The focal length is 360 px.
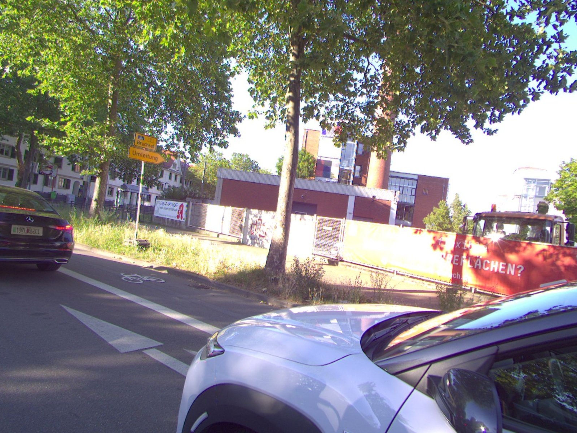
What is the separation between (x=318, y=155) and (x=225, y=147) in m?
36.9

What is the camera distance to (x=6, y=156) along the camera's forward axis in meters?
50.1

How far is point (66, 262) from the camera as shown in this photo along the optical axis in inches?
248

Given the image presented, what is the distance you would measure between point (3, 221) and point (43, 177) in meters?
59.1

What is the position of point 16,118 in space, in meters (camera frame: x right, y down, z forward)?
(-20.62, -7.13, 28.30)

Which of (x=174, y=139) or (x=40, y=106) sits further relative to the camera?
(x=40, y=106)

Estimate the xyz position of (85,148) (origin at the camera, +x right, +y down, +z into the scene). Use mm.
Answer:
(-8314, -2671, 15122)

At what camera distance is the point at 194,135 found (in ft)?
65.8

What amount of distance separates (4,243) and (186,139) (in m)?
16.5

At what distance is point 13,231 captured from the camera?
5658 millimetres

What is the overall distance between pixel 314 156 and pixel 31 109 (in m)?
41.9

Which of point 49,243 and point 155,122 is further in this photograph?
point 155,122

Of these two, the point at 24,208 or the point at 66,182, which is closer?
the point at 24,208

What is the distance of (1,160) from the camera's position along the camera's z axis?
49.5 meters

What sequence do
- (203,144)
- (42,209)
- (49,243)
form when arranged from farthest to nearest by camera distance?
1. (203,144)
2. (42,209)
3. (49,243)

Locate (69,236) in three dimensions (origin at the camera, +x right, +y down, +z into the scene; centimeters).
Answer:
(-375, 34, 628)

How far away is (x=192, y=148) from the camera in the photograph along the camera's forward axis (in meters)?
19.3

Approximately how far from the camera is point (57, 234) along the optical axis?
6185 mm

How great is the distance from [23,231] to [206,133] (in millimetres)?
15734

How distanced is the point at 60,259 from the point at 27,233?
665mm

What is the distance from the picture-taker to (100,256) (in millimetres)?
9931

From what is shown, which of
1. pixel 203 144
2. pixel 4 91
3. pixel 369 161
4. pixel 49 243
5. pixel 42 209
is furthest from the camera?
pixel 369 161

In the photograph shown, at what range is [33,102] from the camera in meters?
29.6
